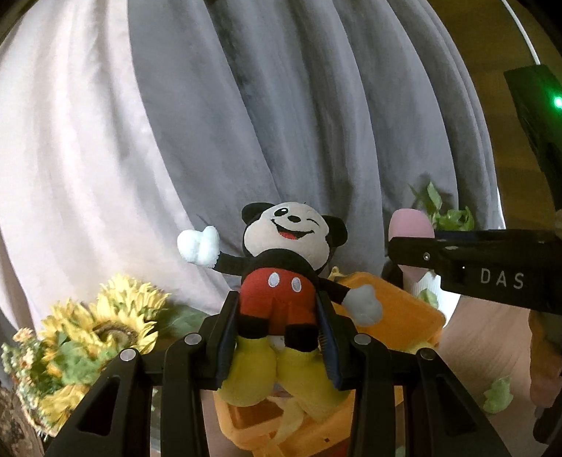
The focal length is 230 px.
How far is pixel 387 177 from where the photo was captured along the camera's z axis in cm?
42.4

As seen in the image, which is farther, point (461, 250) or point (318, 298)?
point (318, 298)

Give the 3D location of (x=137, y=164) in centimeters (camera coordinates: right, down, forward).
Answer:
(-21.2, -9.9, 27.8)

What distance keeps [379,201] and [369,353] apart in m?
0.34

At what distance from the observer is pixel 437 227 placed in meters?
0.33

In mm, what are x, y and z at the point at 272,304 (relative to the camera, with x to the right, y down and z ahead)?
(-4, 34, 97)

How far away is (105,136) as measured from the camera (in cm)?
21.5

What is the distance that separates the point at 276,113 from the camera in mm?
298

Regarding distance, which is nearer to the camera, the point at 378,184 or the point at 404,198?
the point at 378,184

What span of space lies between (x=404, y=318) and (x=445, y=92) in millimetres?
438

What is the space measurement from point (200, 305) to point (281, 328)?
0.937 ft

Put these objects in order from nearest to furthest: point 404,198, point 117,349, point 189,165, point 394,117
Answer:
point 117,349
point 189,165
point 394,117
point 404,198

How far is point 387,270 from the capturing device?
0.49 meters

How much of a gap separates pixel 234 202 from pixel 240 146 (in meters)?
0.08

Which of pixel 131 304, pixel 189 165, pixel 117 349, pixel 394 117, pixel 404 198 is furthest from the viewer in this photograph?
pixel 404 198

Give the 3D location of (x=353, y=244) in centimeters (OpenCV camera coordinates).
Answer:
(12.8, 2.7, 38.3)

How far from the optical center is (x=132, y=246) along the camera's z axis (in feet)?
0.88

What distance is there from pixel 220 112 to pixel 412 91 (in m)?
0.35

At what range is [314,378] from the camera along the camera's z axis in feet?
0.25

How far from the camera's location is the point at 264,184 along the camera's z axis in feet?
1.01

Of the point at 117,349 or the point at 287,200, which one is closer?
the point at 117,349

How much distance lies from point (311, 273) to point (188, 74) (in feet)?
1.02

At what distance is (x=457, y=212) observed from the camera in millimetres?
318
